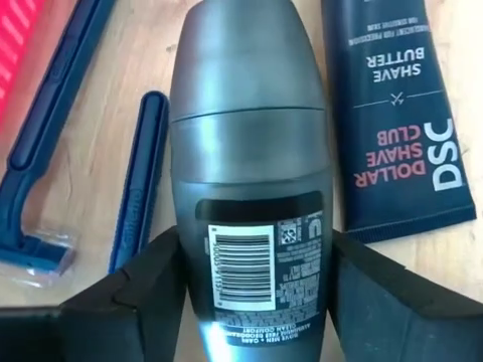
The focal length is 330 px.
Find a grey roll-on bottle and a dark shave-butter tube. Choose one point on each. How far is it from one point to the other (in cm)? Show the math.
Grey roll-on bottle: pixel (252, 160), depth ≈ 7.2 cm
Dark shave-butter tube: pixel (396, 111), depth ≈ 10.1 cm
Gap in the image plane ≈ 5.1 cm
Depth gap = 10.1 − 7.2 = 2.9 cm
Straight-line distance = √(gap in the image plane² + depth gap²) = √(5.1² + 2.9²) = 5.9 cm
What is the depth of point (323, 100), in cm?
8.1
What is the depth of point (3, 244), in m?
0.104
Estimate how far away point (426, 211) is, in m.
0.102
